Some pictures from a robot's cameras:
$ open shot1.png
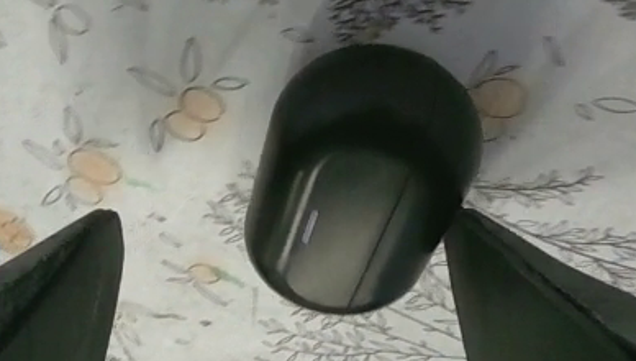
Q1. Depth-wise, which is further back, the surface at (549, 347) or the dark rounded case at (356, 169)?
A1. The dark rounded case at (356, 169)

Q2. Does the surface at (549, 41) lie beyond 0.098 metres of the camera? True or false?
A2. True

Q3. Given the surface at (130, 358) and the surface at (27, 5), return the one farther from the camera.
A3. The surface at (130, 358)

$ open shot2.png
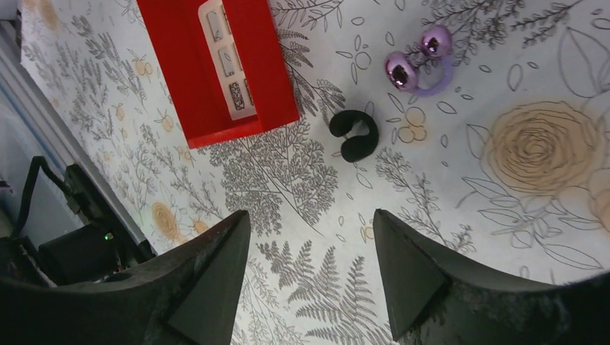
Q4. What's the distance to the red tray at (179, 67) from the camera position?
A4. Around 0.196 metres

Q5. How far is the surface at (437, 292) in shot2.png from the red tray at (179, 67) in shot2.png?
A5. Around 0.186 metres

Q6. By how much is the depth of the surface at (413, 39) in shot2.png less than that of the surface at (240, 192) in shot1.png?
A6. 0.027 metres

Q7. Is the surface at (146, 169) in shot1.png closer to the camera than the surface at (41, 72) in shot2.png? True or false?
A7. True

